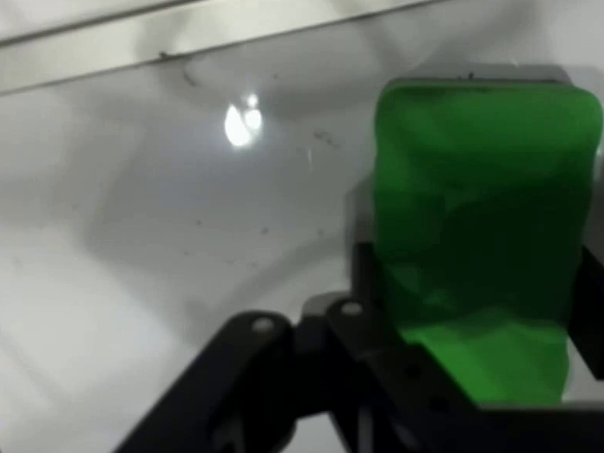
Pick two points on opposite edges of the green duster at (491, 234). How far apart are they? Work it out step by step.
Actual size ≈ 5.4 cm
Opposite edges: (373, 230), (582, 238)
Apparent size = √((582 - 373)² + (238 - 230)²) = 209 px
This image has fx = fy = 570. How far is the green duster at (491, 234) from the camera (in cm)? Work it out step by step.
Depth = focal length × actual size / apparent size = 570 × 5.4 / 209 = 14.7 cm
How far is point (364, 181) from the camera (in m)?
0.17
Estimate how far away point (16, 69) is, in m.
0.16
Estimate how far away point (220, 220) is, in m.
0.17
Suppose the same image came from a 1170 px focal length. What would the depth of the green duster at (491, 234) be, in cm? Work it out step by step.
Depth = focal length × actual size / apparent size = 1170 × 5.4 / 209 = 30.2 cm
